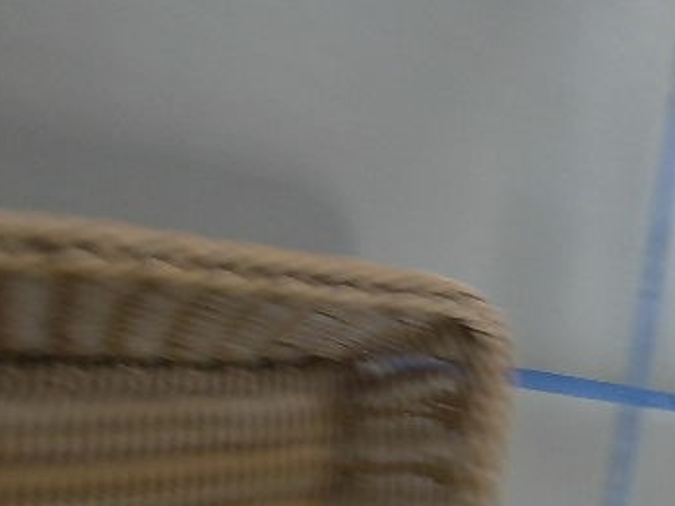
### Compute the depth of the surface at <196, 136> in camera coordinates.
33.7 centimetres, roughly.

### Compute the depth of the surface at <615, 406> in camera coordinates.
47.4 centimetres, roughly.

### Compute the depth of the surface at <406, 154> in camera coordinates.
39.5 centimetres, roughly.

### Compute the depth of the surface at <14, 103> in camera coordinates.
29.9 centimetres, roughly.

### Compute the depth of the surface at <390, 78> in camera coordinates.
39.0 centimetres, roughly.

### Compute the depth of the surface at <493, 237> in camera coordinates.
42.5 centimetres, roughly.

